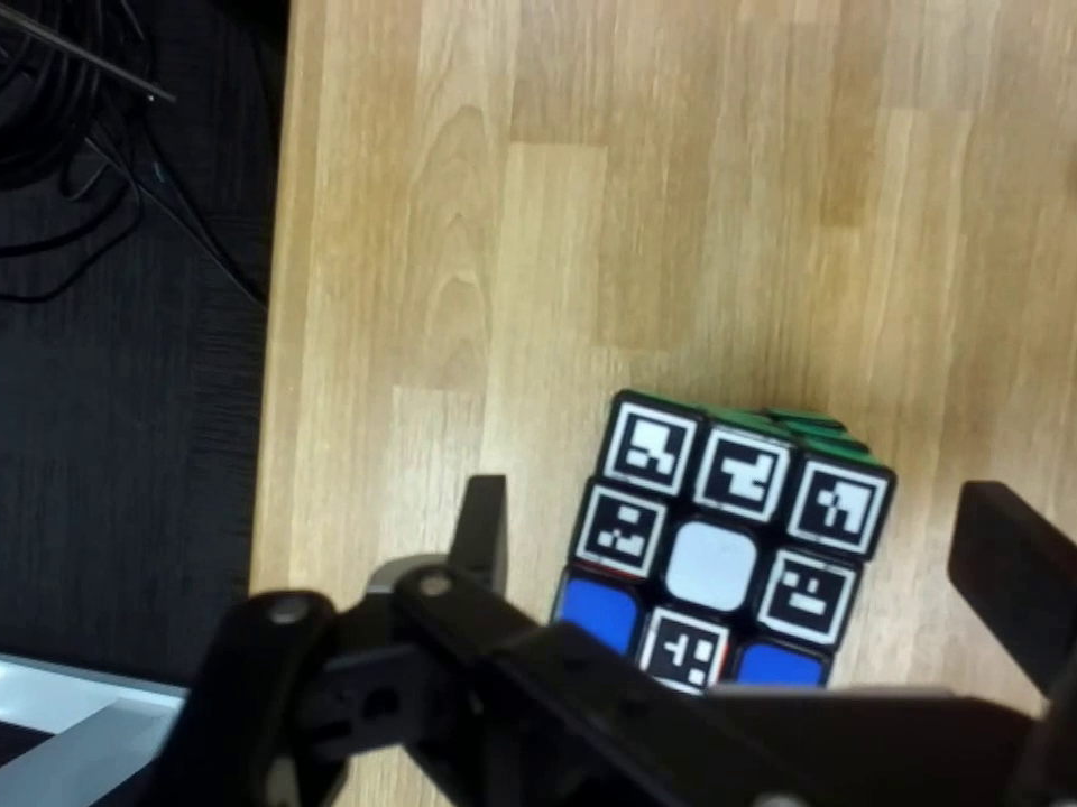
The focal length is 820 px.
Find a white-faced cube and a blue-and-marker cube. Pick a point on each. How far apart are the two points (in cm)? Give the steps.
White-faced cube: pixel (714, 550), depth ≈ 14.0 cm
Blue-and-marker cube: pixel (734, 508), depth ≈ 13.9 cm
Difference across the image ≈ 0.8 cm
Depth difference = 14.0 − 13.9 = 0.1 cm
Straight-line distance = √(difference across the image² + depth difference²) = √(0.8² + 0.1²) = 0.8 cm
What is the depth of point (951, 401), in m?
0.20
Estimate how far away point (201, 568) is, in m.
1.01
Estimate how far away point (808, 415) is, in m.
0.20
